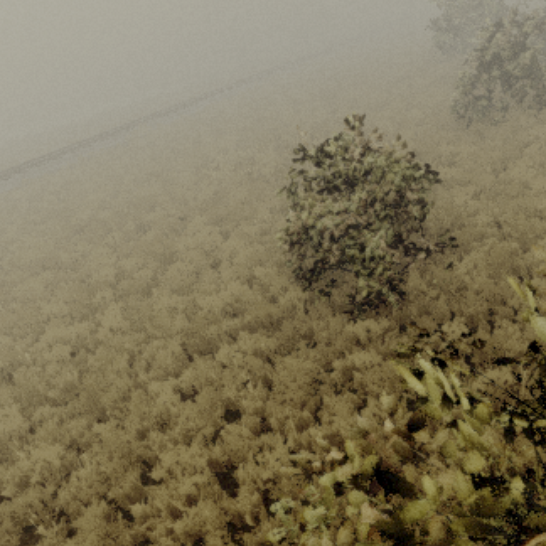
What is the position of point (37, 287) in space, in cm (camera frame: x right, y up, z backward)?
(-550, -36, -1376)

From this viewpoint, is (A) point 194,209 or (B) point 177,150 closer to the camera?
(A) point 194,209

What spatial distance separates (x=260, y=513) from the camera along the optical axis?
5981 mm

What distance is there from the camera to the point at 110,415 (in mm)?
8601

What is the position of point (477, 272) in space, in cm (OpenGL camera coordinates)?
(344, 1, -863)

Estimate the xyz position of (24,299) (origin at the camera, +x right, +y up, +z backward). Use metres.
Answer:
(-5.86, -0.64, -13.90)

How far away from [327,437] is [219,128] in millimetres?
23680

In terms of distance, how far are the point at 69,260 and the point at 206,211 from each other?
12.5 feet

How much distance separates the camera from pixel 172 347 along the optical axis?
29.7 ft

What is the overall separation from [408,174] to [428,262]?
1883 millimetres

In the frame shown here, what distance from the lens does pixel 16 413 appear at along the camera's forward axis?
8433mm

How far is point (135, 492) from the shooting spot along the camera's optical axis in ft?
22.4

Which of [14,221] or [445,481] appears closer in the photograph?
[445,481]

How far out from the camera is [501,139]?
48.0ft

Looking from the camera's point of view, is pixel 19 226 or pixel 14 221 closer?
pixel 19 226

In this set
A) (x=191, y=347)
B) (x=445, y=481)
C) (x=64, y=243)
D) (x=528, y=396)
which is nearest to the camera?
(x=445, y=481)

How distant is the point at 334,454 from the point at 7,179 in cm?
3030

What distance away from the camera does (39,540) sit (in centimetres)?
633

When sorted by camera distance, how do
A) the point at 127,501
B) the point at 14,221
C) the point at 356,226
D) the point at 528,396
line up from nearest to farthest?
the point at 528,396 → the point at 127,501 → the point at 356,226 → the point at 14,221

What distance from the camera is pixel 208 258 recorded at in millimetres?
12547

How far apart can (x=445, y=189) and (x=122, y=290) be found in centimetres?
800
